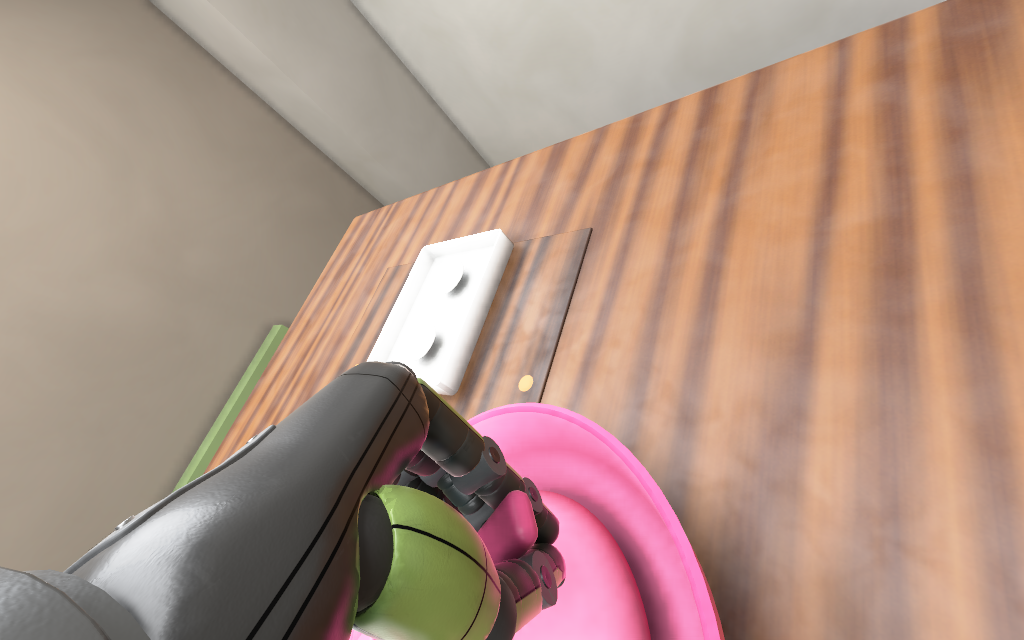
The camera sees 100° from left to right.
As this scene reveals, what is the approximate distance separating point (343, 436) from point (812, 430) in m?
0.264

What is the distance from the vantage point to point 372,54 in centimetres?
157.1

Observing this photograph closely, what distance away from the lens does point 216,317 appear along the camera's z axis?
4.433ft

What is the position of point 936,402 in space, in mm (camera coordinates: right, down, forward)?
(220, 43, 224)

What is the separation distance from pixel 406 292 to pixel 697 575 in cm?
48.3

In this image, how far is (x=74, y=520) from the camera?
3.622 ft

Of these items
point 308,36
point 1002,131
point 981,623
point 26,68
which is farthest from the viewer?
point 308,36

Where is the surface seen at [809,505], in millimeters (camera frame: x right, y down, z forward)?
(160, 100, 234)

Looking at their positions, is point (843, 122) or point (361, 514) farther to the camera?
point (843, 122)

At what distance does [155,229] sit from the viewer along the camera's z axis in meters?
1.246

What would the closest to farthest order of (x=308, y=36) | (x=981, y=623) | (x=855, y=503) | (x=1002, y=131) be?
(x=981, y=623), (x=855, y=503), (x=1002, y=131), (x=308, y=36)

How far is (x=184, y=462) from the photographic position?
1.279 meters

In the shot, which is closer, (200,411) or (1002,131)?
(1002,131)

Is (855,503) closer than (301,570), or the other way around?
(301,570)

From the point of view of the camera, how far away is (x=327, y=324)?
2.412 ft

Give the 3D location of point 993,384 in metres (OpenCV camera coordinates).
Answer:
(0.239, 0.032, 0.215)

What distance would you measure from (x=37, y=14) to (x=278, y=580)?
173.5 centimetres

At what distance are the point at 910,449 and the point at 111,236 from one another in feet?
5.346

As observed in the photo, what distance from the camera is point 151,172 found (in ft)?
4.078

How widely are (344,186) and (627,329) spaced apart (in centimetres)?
160.9

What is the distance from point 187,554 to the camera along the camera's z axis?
6.2cm

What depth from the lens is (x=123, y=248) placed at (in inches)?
46.93

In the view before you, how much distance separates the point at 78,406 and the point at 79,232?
1.479 feet
